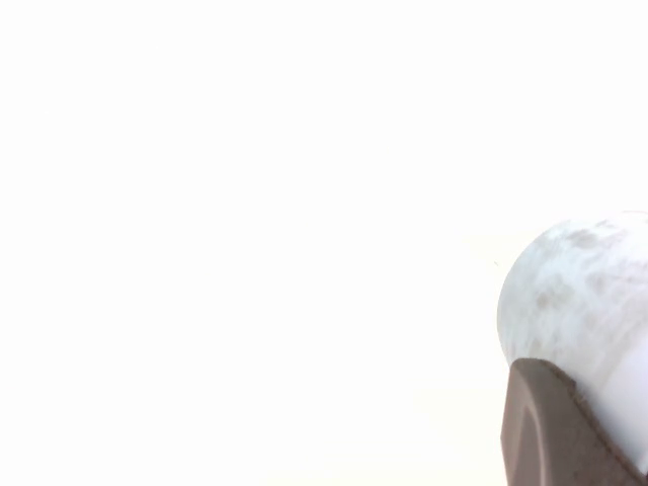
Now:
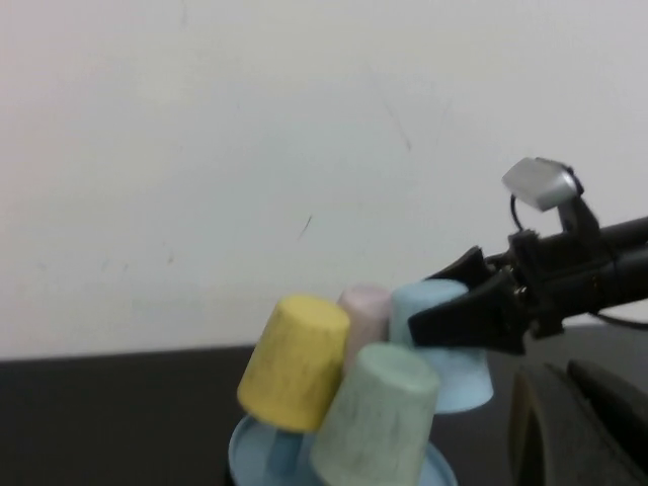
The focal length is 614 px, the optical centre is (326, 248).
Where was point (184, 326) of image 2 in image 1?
out of view
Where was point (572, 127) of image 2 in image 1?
out of view
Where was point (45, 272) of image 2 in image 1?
out of view
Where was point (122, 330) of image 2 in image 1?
out of view
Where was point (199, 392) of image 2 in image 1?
out of view
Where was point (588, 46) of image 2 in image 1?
out of view
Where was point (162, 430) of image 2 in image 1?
out of view
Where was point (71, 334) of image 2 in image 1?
out of view
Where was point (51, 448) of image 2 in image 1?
out of view
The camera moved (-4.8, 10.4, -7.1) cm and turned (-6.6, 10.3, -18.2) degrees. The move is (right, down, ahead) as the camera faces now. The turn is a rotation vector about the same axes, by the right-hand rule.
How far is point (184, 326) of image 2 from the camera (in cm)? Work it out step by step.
In image 1: out of view, so can't triangulate
Depth ≈ 66.7 cm
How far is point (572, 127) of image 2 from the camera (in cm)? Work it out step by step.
In image 1: out of view, so can't triangulate
Depth ≈ 80.5 cm
